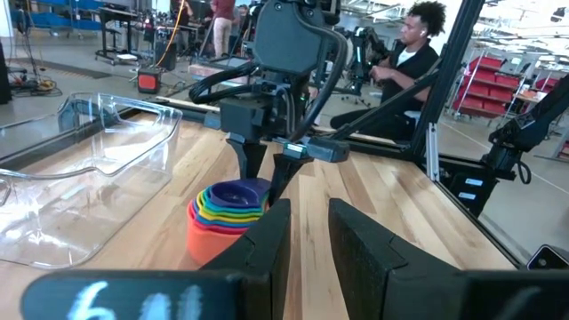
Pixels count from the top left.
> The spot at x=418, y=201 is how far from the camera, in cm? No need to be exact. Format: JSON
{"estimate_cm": 56}
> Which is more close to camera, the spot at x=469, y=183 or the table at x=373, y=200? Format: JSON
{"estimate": "table at x=373, y=200"}
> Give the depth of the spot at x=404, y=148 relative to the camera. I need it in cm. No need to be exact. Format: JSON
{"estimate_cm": 79}
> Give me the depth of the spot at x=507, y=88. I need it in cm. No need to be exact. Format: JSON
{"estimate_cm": 393}
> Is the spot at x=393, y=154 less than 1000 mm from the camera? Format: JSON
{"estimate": true}
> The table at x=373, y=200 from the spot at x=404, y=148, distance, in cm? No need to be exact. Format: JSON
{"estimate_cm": 33}
